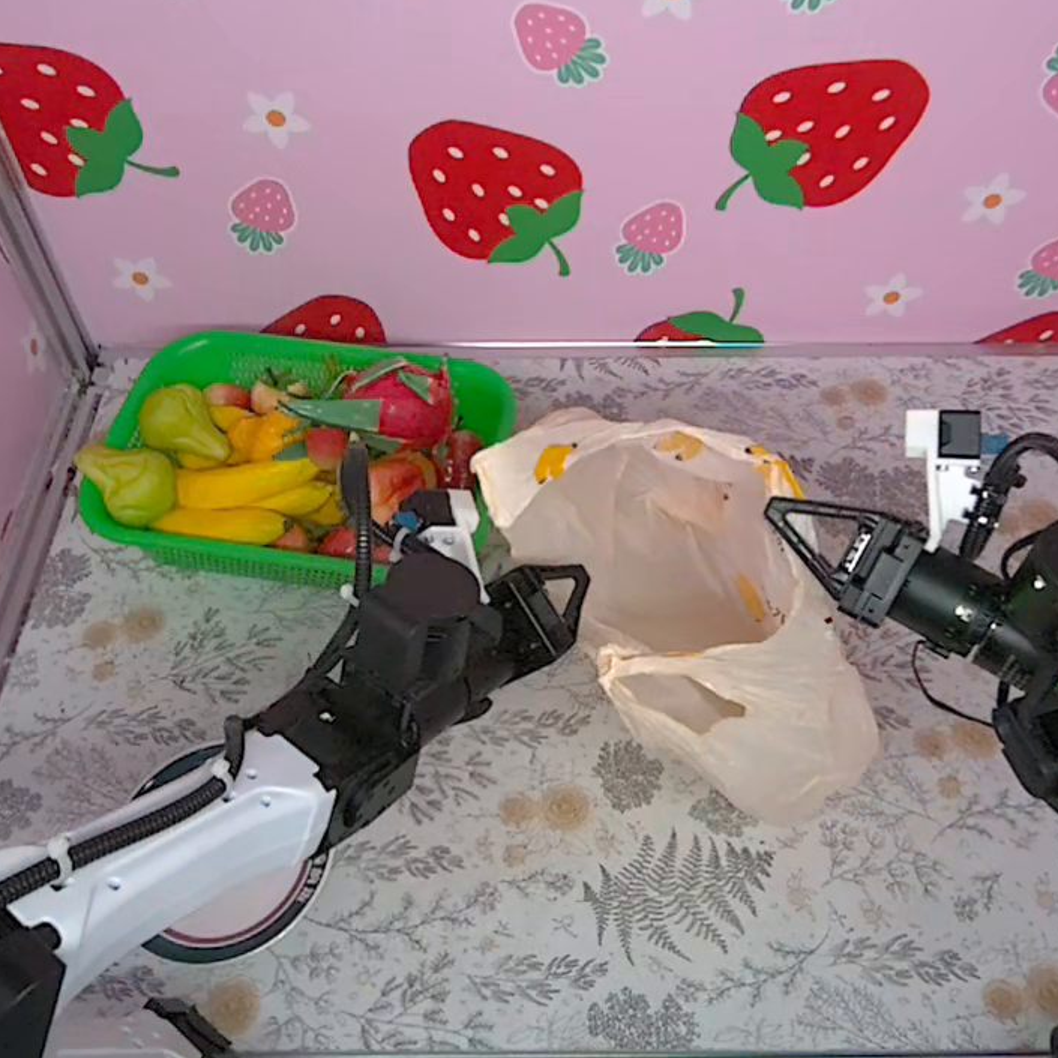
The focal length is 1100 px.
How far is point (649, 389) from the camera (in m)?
1.21
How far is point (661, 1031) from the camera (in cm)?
80.0
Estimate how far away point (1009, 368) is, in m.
1.24
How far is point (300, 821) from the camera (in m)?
0.58
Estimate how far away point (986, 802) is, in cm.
90.8
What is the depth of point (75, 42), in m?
0.98
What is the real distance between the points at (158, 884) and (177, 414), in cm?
61.6
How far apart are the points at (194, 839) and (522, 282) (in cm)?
78.1
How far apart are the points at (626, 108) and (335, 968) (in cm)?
79.0
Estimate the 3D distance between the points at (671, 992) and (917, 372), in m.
0.72
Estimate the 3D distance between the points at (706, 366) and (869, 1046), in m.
0.69
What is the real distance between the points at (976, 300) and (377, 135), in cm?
68.5
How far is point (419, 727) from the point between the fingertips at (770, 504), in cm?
27.8
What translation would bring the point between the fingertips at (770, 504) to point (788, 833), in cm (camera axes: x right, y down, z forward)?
4.4, 27.4, 14.4
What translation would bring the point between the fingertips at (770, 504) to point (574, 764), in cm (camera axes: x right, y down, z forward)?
-12.9, 23.0, 18.5
